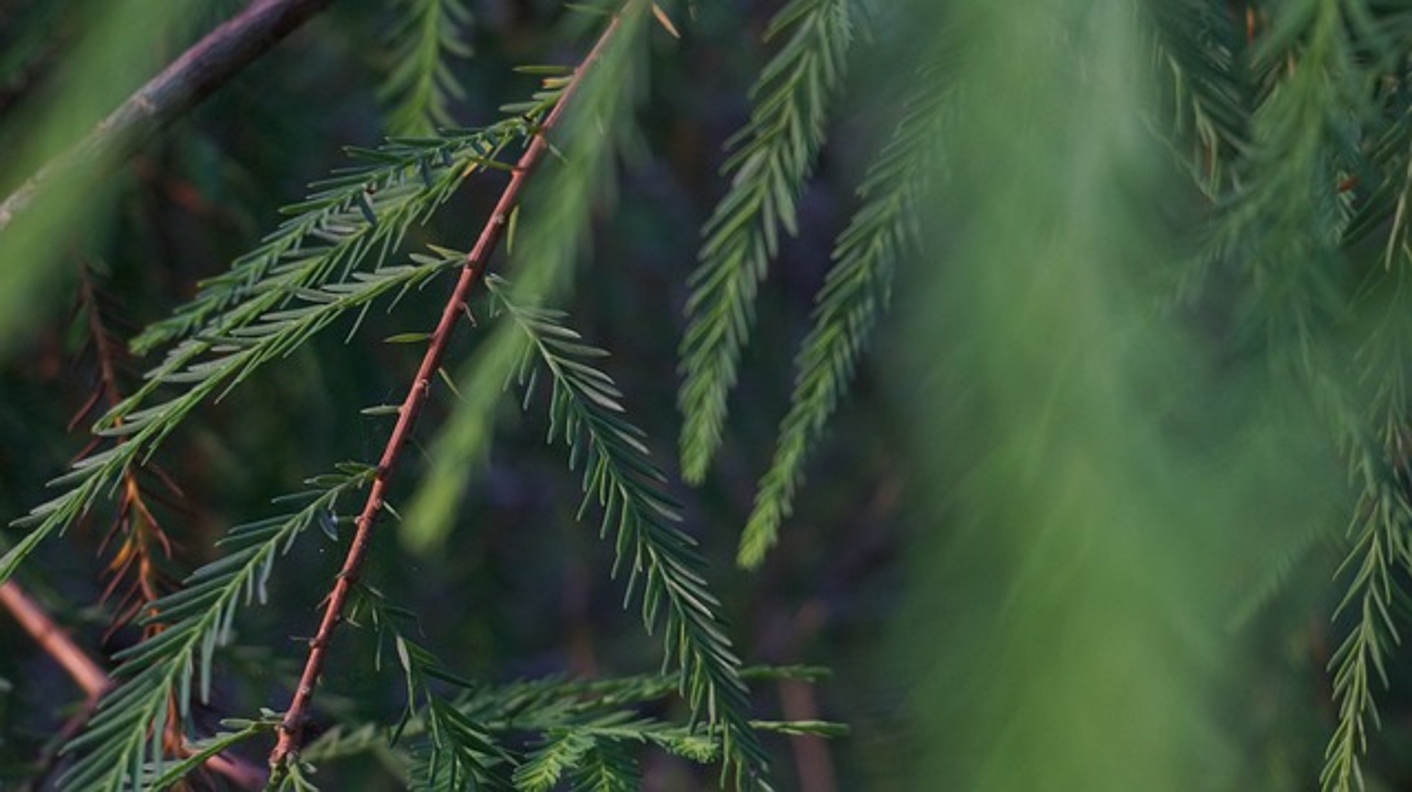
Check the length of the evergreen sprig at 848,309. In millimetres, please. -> About 95 mm.
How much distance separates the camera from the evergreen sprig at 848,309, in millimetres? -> About 447 mm.
